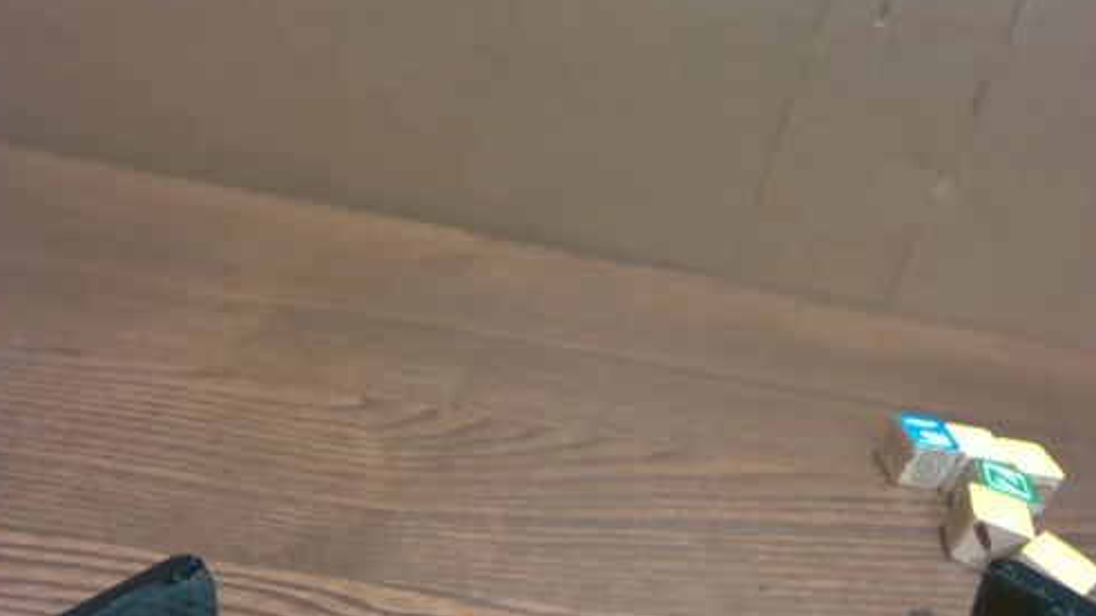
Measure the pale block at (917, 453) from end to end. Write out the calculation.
True size: about 4.6 cm
Edges: (899, 484), (939, 420)
Apparent size = sqrt((939 - 899)^2 + (484 - 420)^2) = 75 px
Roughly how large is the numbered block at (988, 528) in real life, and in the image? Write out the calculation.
True size: about 3.9 cm
Edges: (976, 566), (1001, 494)
Apparent size = sqrt((1001 - 976)^2 + (566 - 494)^2) = 76 px
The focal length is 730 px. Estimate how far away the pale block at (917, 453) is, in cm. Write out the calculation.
Depth = focal length * true size / apparent size = 730 * 4.6 / 75 = 44.8 cm
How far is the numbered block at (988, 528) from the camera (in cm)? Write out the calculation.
Depth = focal length * true size / apparent size = 730 * 3.9 / 76 = 37.5 cm
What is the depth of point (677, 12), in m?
0.536
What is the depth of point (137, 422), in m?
0.341
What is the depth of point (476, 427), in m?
0.390
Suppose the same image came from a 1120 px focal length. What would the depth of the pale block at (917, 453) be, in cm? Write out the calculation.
Depth = focal length * true size / apparent size = 1120 * 4.6 / 75 = 68.7 cm
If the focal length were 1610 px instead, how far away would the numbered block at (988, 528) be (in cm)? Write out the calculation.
Depth = focal length * true size / apparent size = 1610 * 3.9 / 76 = 82.6 cm
